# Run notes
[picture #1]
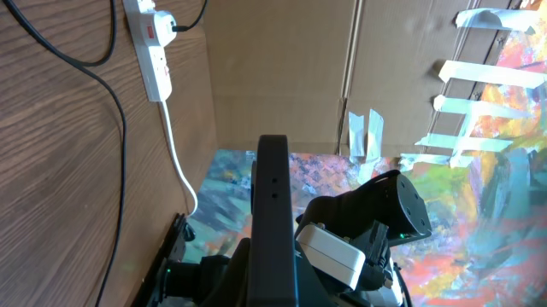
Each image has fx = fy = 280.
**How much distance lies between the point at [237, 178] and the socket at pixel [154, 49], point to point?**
~704 millimeters

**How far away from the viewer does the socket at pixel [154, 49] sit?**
~469 millimeters

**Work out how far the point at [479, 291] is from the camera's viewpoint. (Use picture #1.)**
~1371 millimeters

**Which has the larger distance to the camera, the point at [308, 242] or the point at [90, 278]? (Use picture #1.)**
The point at [90, 278]

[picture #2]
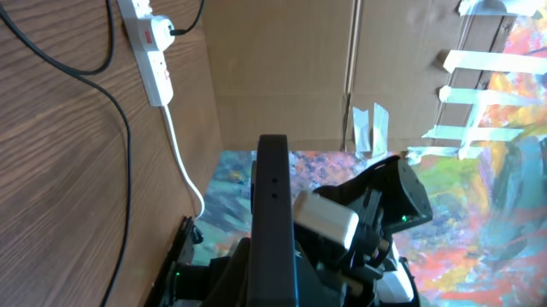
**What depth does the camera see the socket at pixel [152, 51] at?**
~440 millimeters

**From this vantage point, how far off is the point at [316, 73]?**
~862 millimeters

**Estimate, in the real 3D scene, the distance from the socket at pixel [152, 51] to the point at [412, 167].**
~941 millimeters

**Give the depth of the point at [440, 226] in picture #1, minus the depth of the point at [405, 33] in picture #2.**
381 millimeters

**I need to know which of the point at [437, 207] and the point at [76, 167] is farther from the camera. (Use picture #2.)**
The point at [437, 207]

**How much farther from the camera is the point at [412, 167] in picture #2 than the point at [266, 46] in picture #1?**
189 millimeters

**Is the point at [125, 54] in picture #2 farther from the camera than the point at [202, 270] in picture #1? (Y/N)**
N

